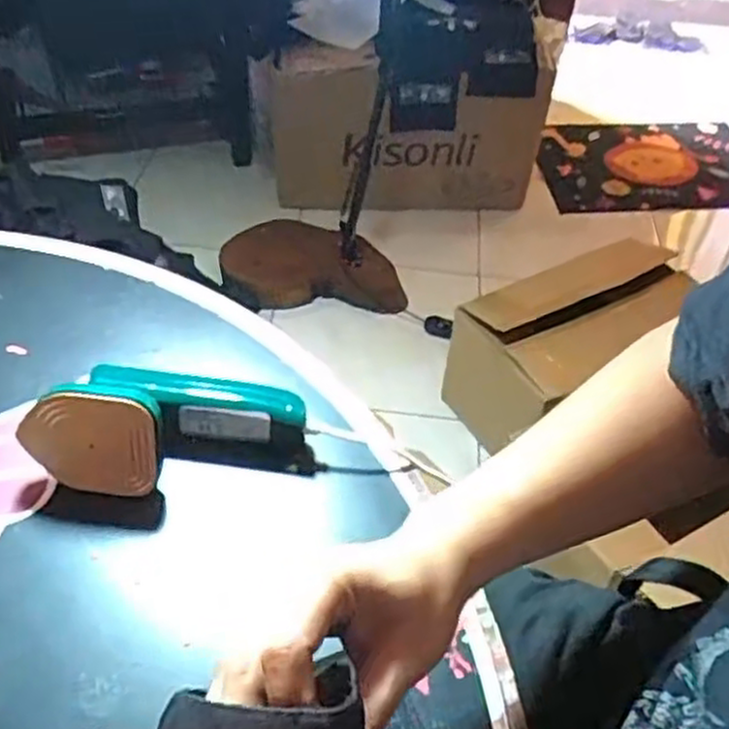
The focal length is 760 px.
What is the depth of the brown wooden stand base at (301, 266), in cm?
150.8
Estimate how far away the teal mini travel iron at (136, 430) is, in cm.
53.3
